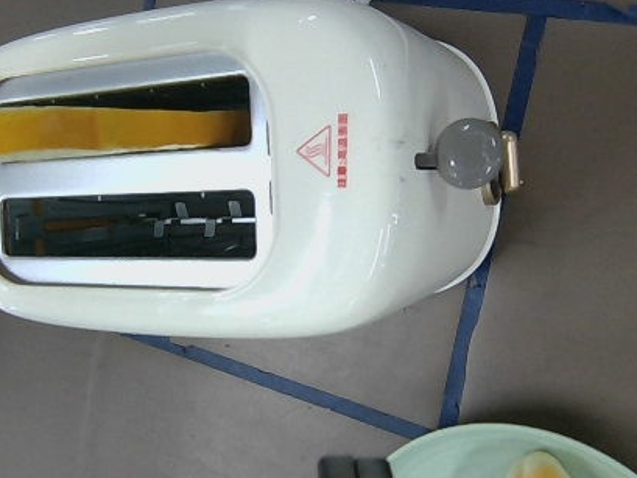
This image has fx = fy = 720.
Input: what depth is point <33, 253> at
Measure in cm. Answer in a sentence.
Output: By my estimate, point <33, 253> is 31.9 cm from the camera.
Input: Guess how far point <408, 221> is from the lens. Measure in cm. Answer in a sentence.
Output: The picture puts point <408, 221> at a depth of 24.8 cm.
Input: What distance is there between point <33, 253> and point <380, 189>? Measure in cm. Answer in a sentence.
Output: As the crow flies, point <33, 253> to point <380, 189> is 16.8 cm.
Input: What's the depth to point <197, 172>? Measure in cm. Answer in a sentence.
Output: From where the picture was taken, point <197, 172> is about 27.4 cm away.
